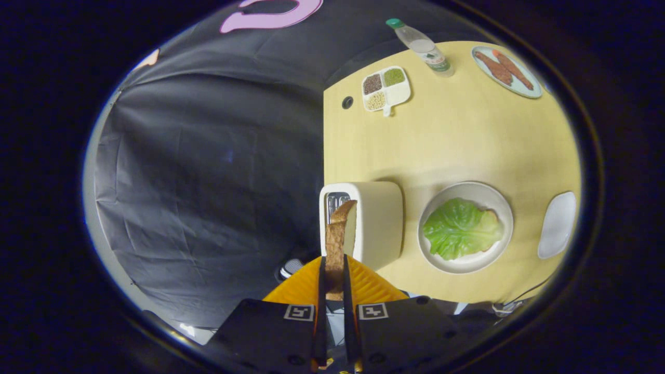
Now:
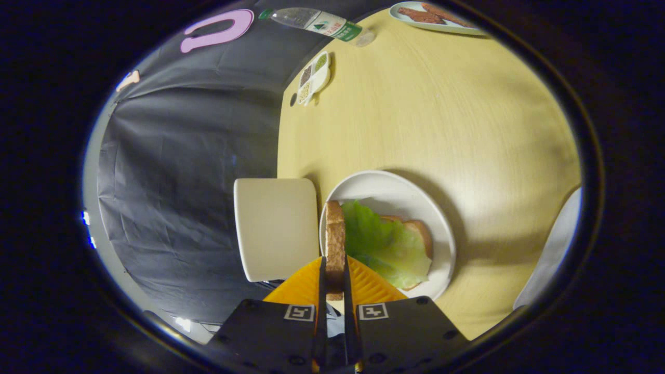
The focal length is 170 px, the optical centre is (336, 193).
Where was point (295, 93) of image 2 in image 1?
[350, 97]
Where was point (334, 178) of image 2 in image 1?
[420, 185]
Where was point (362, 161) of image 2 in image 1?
[452, 173]
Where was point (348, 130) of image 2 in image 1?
[437, 147]
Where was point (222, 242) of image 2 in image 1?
[248, 245]
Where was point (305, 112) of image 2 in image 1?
[374, 120]
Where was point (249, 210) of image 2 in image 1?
[370, 211]
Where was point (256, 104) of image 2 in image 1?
[293, 100]
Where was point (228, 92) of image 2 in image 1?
[260, 84]
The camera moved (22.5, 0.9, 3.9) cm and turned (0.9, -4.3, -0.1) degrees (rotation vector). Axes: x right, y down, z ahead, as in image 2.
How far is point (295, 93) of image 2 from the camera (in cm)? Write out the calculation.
Same point in image 1: (350, 97)
Lens distortion: too large to triangulate
Estimated depth ≈ 47.5 cm
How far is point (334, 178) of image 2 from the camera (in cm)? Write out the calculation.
Same point in image 1: (420, 185)
Lens distortion: too large to triangulate
Estimated depth ≈ 29.8 cm
